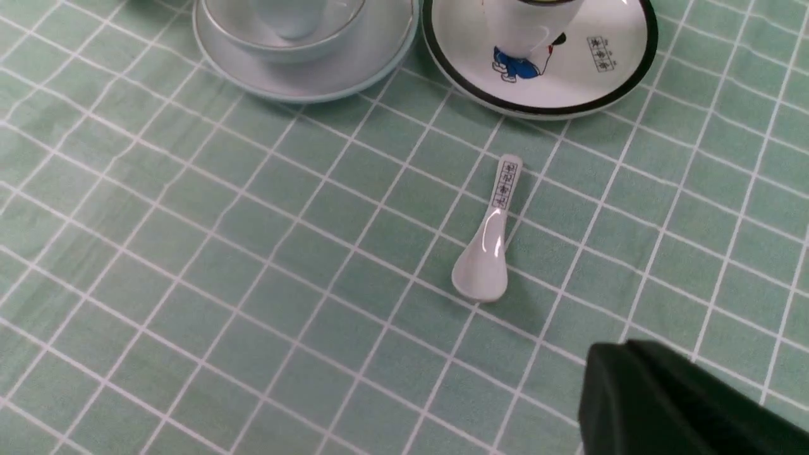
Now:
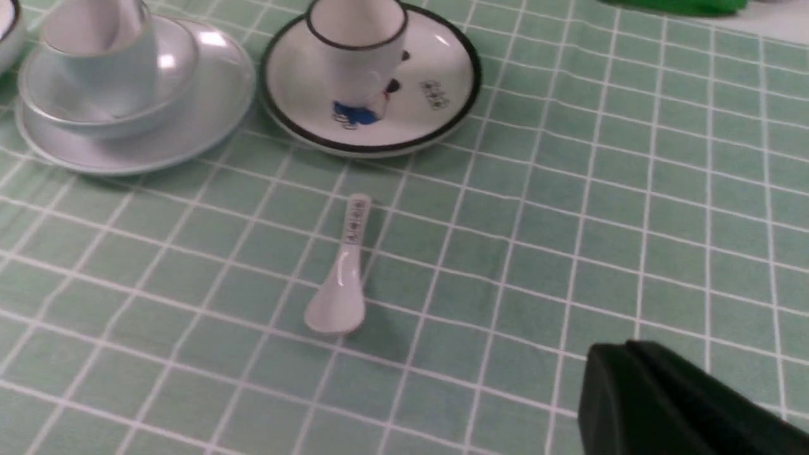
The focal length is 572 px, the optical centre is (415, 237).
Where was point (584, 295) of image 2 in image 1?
[728, 301]
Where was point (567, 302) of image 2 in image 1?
[710, 305]
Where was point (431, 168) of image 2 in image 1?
[587, 136]
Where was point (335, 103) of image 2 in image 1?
[496, 50]
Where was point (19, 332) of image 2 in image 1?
[199, 239]
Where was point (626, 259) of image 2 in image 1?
[779, 270]
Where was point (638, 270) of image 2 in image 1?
[790, 285]
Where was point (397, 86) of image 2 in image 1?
[563, 39]
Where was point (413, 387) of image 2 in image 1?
[544, 361]
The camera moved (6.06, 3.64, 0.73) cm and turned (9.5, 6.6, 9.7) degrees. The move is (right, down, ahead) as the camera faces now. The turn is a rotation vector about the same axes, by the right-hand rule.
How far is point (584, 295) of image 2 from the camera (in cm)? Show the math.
Match in image 1: (728, 301)
Lens distortion: small
Corrected for the turn = (728, 301) rotated by (-9.5, -6.6, -9.7) degrees = (667, 346)
Parallax in x = 667 − 584 = 83 px
Pixels from centre = 667 − 415 = 252 px
Depth = (focal length × move right − pixels from centre × move ahead) / parallax = (572 × 6.06 − 252 × 0.73) / 83 = (3466.32 − 183.96) / 83 = 3282.36 / 83 = 39.5 cm
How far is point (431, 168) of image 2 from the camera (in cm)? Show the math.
Match in image 1: (587, 136)
Lens distortion: small
Corrected for the turn = (587, 136) rotated by (-9.5, -6.6, -9.7) degrees = (504, 212)
Parallax in x = 504 − 431 = 73 px
Pixels from centre = 504 − 415 = 89 px
Depth = (focal length × move right − pixels from centre × move ahead) / parallax = (572 × 6.06 − 89 × 0.73) / 73 = (3466.32 − 64.97) / 73 = 3401.35 / 73 = 46.6 cm
